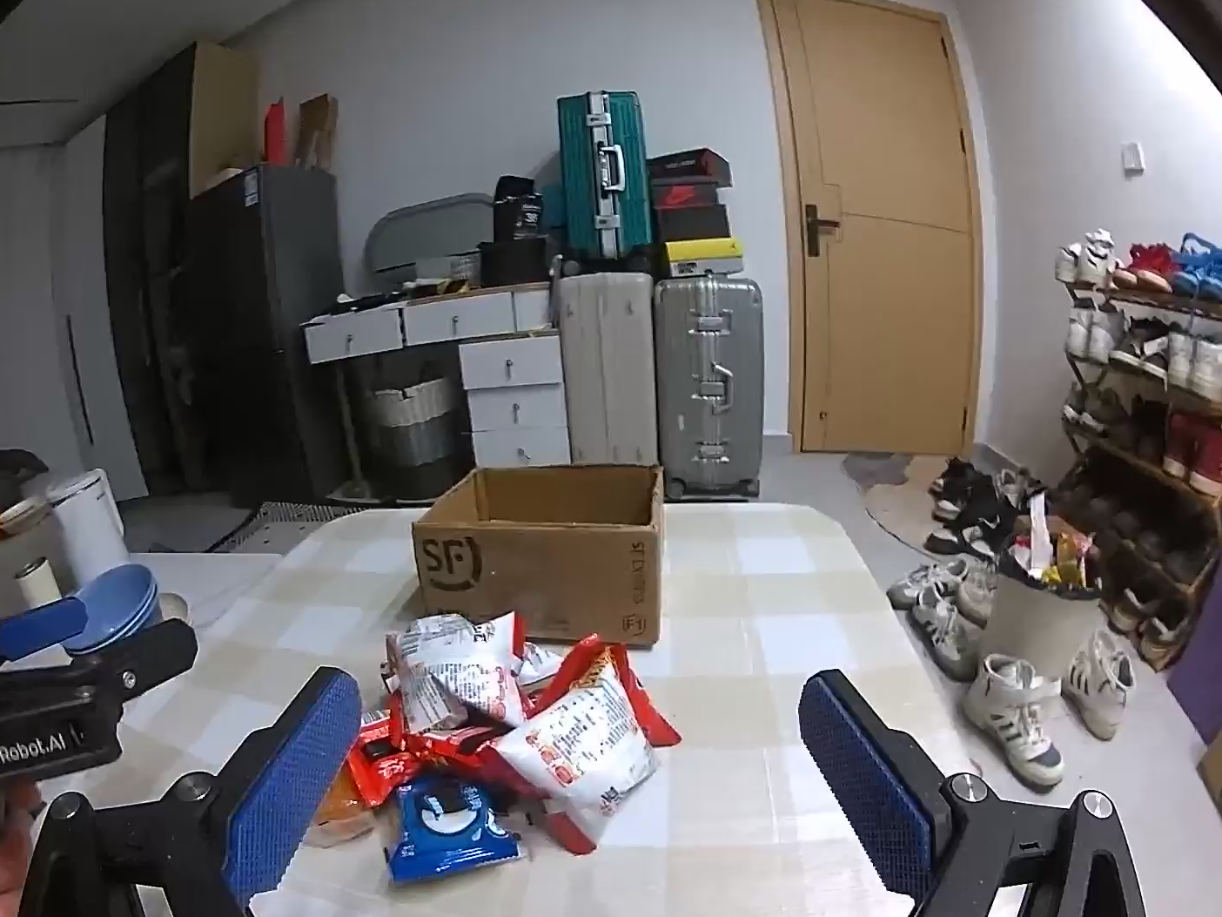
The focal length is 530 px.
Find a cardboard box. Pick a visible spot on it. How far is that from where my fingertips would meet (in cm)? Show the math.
Where the fingertips would meet: at (581, 668), depth ≈ 12.9 cm
Cardboard box: at (562, 549), depth ≈ 41.3 cm
Ahead = object depth − fingertip depth = 41.3 − 12.9 = 28.4 cm
Right of the fingertips ≈ -1.2 cm
Down from the fingertips ≈ -1.5 cm
Distance = √(ahead² + right² + down²) = √(28.4² + (-1.2)² + (-1.5)²) = 28.5 cm
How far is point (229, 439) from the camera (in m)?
2.17
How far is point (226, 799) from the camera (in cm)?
5.8
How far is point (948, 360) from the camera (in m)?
2.09
